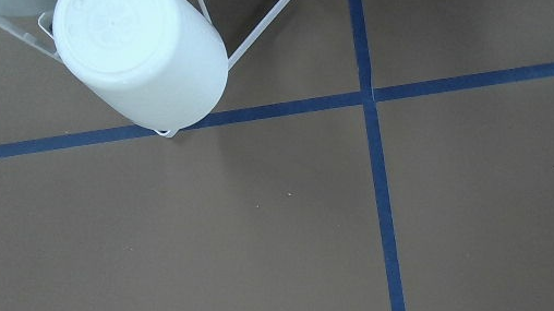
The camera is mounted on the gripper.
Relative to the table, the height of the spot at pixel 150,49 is 16.3 cm.
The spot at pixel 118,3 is 16.4 cm above the table.
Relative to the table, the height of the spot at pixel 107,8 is 16.5 cm.
